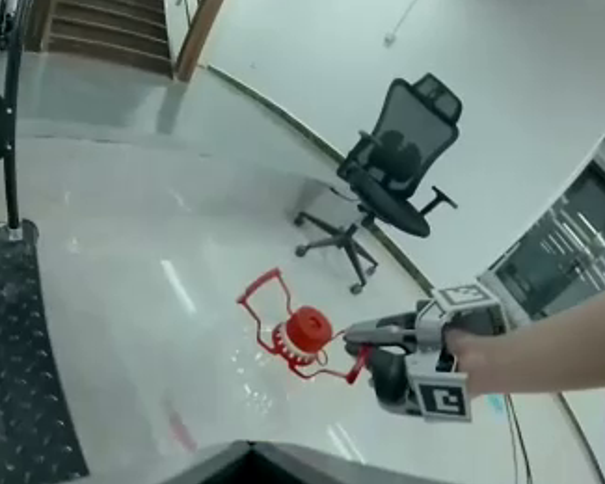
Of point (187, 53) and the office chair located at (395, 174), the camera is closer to the office chair located at (395, 174).
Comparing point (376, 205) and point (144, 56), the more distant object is point (144, 56).
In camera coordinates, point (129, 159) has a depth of 1.0 m.
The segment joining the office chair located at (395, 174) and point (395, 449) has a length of 1.5 m.
